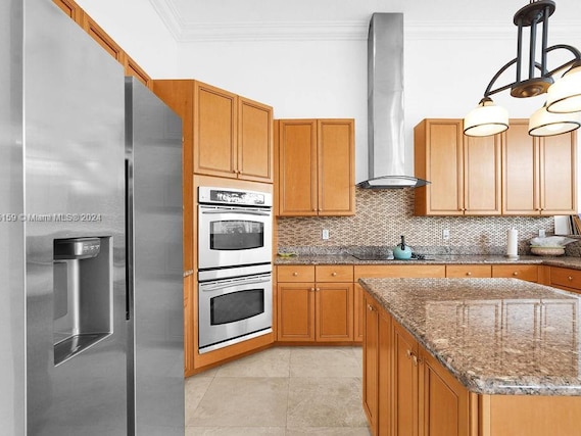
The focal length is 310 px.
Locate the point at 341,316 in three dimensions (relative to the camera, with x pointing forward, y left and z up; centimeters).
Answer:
(318, -52, -100)

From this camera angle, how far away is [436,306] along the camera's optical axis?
124cm

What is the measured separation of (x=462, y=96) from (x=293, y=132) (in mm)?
2125

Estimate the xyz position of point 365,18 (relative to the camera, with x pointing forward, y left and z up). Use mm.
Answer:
(3528, -845, 2250)

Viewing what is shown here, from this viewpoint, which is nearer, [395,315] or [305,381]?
[395,315]

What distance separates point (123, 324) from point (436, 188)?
3.29 metres

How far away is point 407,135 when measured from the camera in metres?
3.72

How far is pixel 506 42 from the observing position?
3717 mm

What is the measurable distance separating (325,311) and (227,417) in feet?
4.53

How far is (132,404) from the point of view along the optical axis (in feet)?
3.56

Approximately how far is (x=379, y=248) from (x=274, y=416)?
2.23m

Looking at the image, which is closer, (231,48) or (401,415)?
(401,415)

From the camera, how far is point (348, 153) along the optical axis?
3.42 metres

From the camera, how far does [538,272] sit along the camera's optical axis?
3.09 m

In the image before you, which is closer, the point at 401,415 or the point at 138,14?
the point at 401,415

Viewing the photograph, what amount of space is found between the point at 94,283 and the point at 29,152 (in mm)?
431

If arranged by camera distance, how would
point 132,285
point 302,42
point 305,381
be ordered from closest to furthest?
point 132,285 → point 305,381 → point 302,42

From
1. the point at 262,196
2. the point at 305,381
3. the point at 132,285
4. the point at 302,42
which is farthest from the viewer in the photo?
the point at 302,42

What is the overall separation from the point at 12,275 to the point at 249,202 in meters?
2.36

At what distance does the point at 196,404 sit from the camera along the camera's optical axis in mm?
2241

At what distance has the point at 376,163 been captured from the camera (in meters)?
3.46

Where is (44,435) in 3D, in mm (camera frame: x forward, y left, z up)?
(681, 528, -467)

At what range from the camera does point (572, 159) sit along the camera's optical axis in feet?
10.9
